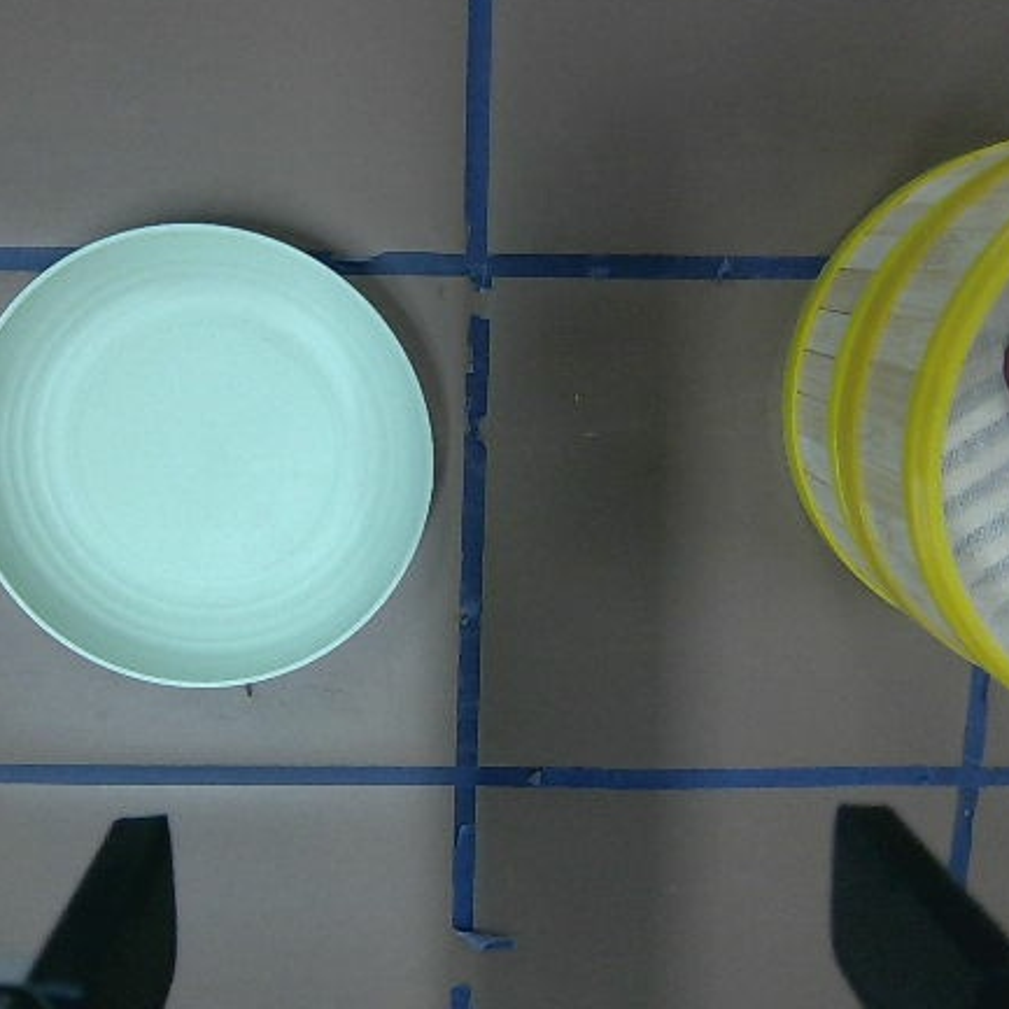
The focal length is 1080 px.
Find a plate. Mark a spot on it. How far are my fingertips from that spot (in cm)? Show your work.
Where the fingertips would meet: at (495, 841), depth ≈ 16.0 cm
Plate: at (196, 485), depth ≈ 48.5 cm
Ahead = object depth - fingertip depth = 48.5 - 16.0 = 32.5 cm
Right of the fingertips ≈ -10.9 cm
Down from the fingertips ≈ -4.3 cm
Straight-line distance = sqrt(ahead^2 + right^2 + down^2) = sqrt(32.5^2 + (-10.9)^2 + (-4.3)^2) = 34.5 cm
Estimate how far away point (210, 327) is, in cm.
47.1
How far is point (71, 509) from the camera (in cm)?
48.1
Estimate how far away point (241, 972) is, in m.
0.53
